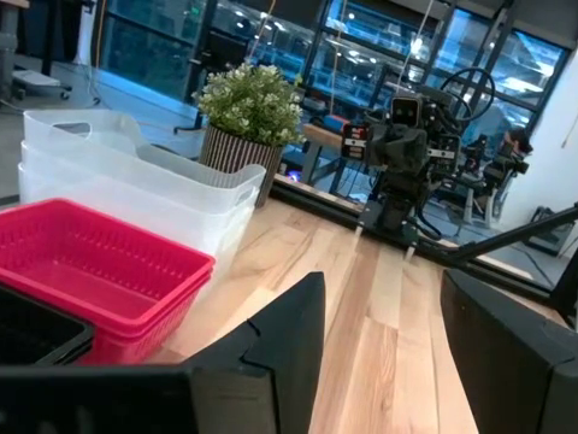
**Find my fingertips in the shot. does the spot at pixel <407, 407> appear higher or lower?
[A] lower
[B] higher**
A

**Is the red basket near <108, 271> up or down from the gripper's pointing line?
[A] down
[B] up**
A

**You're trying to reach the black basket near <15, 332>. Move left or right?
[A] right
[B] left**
B

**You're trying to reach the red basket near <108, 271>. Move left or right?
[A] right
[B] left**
B

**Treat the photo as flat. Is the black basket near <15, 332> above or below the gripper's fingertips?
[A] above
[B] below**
B

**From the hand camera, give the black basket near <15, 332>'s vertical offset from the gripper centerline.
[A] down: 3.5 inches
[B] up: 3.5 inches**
A

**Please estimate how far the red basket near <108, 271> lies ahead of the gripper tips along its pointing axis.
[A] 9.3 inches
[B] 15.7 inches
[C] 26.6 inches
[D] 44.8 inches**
A

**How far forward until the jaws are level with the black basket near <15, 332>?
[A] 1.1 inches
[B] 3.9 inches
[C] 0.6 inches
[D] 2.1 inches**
B

